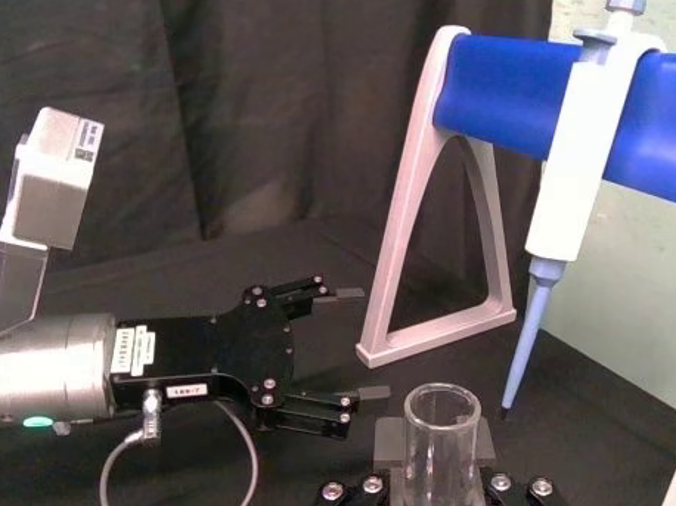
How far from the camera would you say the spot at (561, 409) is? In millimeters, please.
It's about 445 mm away.

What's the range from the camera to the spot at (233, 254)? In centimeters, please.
The depth is 72.7 cm.

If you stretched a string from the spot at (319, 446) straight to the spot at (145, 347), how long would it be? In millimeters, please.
Roughly 158 mm in a straight line.

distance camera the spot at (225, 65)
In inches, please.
It's 27.6 in away.

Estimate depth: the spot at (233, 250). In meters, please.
Its depth is about 0.740 m.

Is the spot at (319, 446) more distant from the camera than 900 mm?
No.

